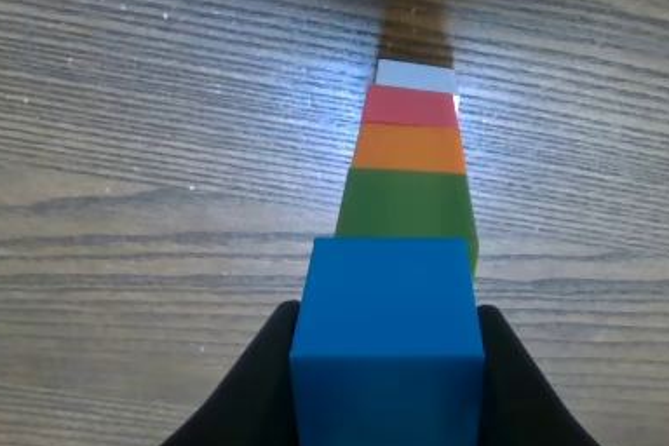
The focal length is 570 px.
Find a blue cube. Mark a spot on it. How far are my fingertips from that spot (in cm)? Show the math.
Where the fingertips would meet: at (398, 336), depth ≈ 9.9 cm
Blue cube: at (389, 347), depth ≈ 7.5 cm
Ahead = object depth - fingertip depth = 7.5 - 9.9 = -2.4 cm
Right of the fingertips ≈ -0.1 cm
Down from the fingertips ≈ -0.6 cm
Distance = sqrt(ahead^2 + right^2 + down^2) = sqrt((-2.4)^2 + (-0.1)^2 + (-0.6)^2) = 2.5 cm
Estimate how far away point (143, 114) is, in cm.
20.4
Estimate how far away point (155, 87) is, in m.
0.20
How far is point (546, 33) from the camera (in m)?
0.19
